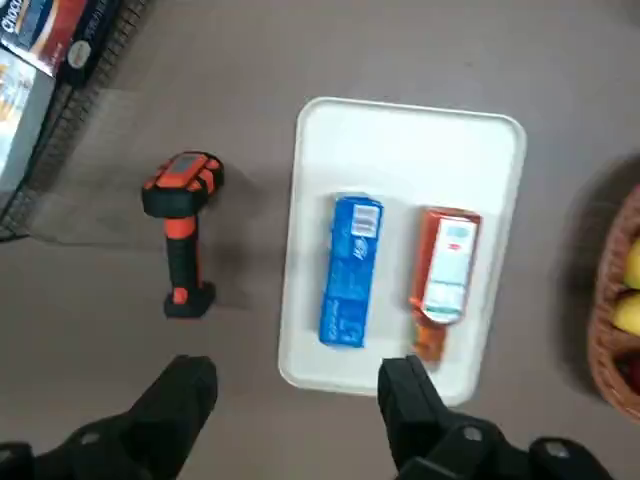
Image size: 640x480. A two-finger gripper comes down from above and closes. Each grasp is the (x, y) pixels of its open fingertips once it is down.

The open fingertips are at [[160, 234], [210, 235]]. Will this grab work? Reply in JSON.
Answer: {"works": true}

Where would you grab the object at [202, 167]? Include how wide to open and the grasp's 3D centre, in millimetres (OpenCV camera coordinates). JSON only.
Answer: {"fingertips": [[163, 236], [210, 236]], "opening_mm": 55, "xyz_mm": [-157, -9, 445]}

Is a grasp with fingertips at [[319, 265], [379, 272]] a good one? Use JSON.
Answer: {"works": true}

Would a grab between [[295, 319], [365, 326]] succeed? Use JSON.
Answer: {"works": false, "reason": "off_balance"}

